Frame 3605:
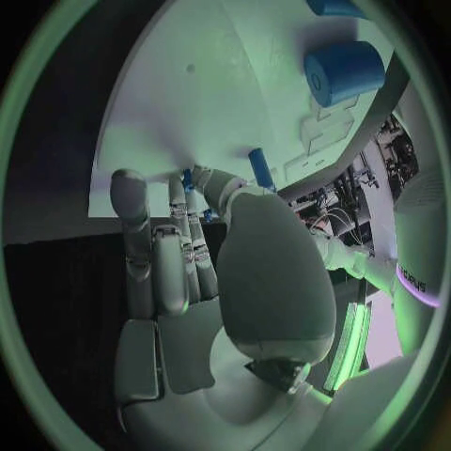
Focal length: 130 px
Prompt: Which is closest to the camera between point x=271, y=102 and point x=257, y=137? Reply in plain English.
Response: Point x=271, y=102, it seems.

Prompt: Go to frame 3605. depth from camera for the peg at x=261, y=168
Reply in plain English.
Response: Close to 12 cm.

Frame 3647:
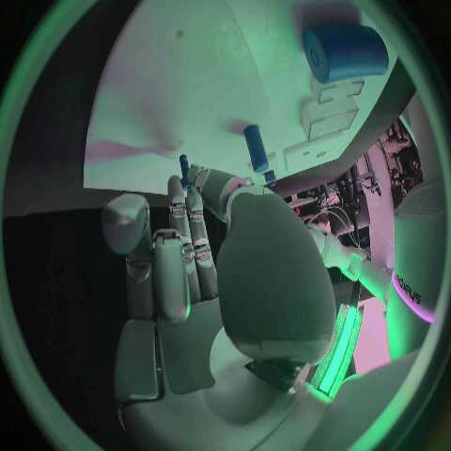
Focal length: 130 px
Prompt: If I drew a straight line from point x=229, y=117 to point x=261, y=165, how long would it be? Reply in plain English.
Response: 5 cm

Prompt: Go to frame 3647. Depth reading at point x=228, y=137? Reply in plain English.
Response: I'd say 14 cm.

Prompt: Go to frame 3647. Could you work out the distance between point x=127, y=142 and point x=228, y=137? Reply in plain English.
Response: I'd say 11 cm.

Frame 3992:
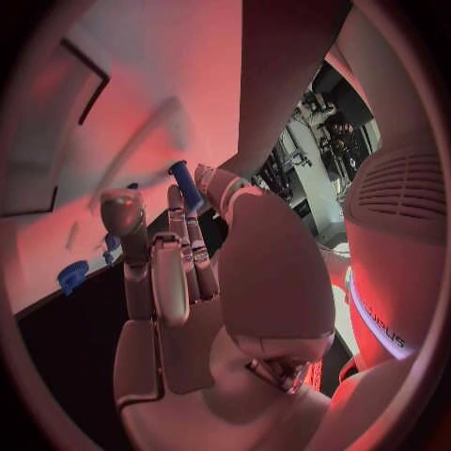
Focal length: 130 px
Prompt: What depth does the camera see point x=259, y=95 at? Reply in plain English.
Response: Estimated at 11 cm.

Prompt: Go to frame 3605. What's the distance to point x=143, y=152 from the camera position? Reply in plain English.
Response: I'd say 9 cm.

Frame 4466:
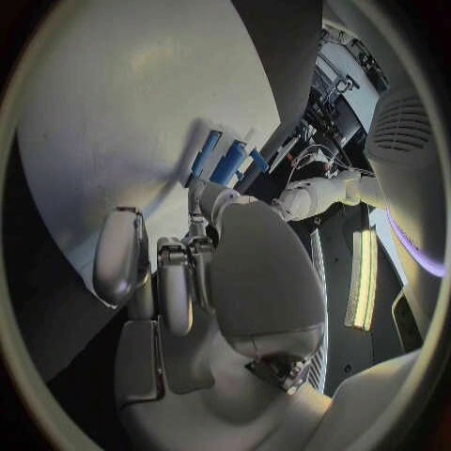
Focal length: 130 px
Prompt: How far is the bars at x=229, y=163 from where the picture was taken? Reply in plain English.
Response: The bars at x=229, y=163 sits about 13 cm away.

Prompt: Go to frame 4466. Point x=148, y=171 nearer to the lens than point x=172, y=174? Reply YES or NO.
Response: YES

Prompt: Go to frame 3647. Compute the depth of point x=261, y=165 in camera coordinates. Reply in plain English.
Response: Depth: 11 cm.

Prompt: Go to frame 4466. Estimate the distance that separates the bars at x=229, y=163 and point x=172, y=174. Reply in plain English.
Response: Roughly 6 cm.

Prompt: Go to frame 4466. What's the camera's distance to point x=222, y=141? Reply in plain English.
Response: Around 11 cm.

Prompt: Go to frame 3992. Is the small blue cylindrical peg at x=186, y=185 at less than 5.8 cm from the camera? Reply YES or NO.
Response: NO

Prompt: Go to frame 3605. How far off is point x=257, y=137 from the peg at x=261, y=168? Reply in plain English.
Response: Looks like 3 cm.

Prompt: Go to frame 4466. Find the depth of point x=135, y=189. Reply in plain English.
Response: 8 cm from the camera.

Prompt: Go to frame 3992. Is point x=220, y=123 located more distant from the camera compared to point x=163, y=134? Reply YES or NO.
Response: YES

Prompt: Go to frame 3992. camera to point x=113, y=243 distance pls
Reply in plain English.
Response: That's 13 cm.

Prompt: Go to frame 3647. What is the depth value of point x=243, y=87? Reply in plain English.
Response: About 8 cm.

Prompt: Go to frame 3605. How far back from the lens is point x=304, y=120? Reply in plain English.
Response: Estimated at 11 cm.

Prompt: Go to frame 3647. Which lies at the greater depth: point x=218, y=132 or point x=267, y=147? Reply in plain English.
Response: Point x=267, y=147 is further away.

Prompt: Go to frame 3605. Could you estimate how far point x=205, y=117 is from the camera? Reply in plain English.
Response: I'd say 8 cm.

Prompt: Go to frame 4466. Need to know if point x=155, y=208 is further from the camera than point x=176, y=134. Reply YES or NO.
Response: YES

